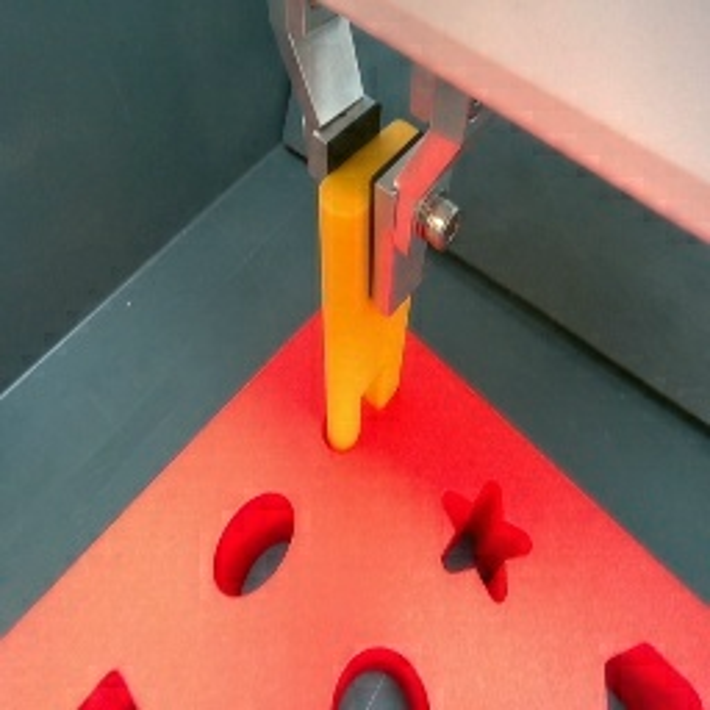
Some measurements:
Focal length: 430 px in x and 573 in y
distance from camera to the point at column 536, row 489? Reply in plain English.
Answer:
In this image, the depth of the point at column 536, row 489 is roughly 187 millimetres.
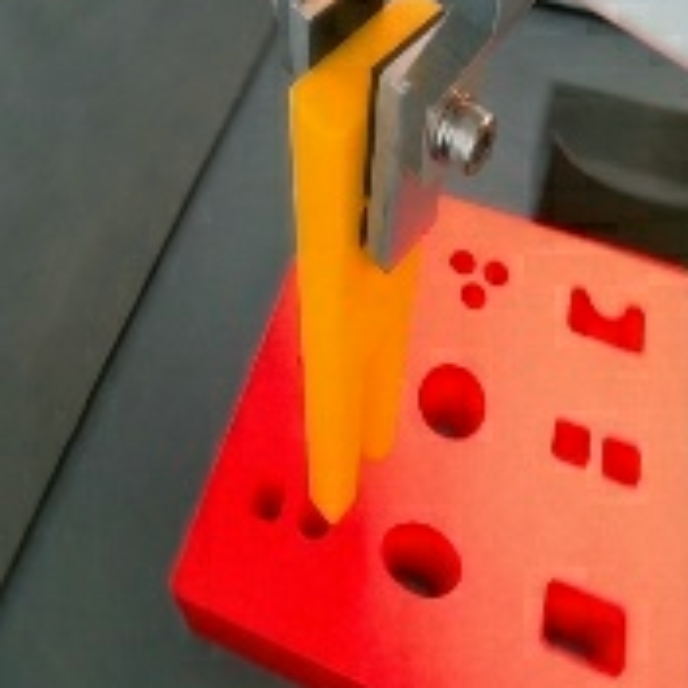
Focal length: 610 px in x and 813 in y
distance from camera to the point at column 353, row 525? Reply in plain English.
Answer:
In this image, the depth of the point at column 353, row 525 is roughly 300 millimetres.
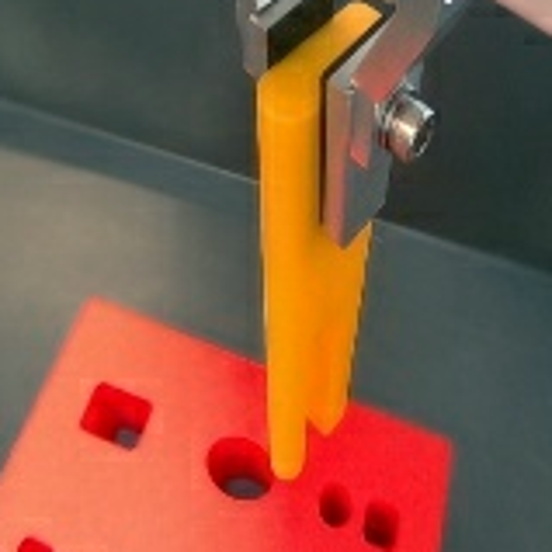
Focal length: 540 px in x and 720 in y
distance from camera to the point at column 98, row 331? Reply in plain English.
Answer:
In this image, the depth of the point at column 98, row 331 is roughly 333 millimetres.
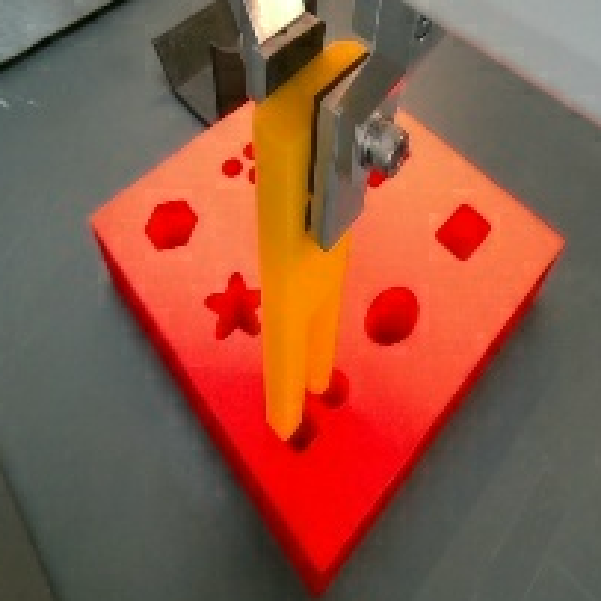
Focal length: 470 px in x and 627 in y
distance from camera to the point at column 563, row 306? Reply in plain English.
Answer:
In this image, the depth of the point at column 563, row 306 is roughly 351 millimetres.
